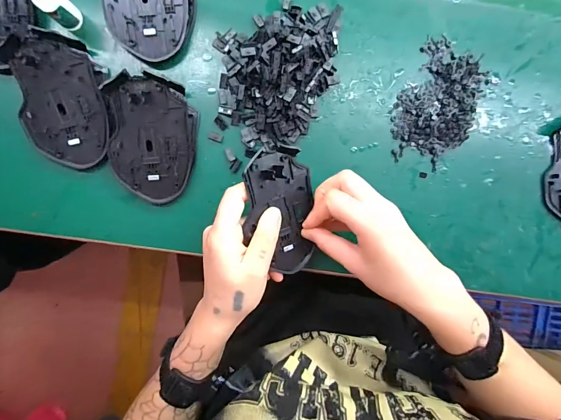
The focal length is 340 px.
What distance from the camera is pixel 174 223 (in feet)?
1.098

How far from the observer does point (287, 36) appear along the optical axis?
1.049ft

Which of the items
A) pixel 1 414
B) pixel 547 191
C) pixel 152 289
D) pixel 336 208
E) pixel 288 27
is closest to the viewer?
pixel 336 208

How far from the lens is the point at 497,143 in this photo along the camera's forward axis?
35.9 cm

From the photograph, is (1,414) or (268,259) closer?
(268,259)

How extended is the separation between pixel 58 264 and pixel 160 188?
1046mm

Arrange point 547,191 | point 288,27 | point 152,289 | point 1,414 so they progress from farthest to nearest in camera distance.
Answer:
point 1,414, point 152,289, point 547,191, point 288,27

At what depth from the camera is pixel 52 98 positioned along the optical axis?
30.6 cm

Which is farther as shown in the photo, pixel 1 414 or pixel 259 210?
pixel 1 414

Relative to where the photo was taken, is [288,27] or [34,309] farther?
[34,309]

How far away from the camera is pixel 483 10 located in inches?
13.46

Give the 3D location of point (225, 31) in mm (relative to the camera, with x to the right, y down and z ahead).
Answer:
(-53, -173, 326)

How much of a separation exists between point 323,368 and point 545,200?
30.0 cm

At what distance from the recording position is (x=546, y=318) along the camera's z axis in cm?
75.5

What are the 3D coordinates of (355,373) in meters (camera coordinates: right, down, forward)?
(0.081, 0.177, 0.364)

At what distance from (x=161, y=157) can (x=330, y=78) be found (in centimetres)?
18.4

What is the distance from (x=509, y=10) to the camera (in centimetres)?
34.5

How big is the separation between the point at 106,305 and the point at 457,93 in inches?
53.61

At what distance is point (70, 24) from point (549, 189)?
511mm

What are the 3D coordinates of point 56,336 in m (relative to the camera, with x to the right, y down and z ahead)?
(-0.804, 0.455, 1.204)

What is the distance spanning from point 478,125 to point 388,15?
148mm

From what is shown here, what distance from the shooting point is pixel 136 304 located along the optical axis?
1.064m

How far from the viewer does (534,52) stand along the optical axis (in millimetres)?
350
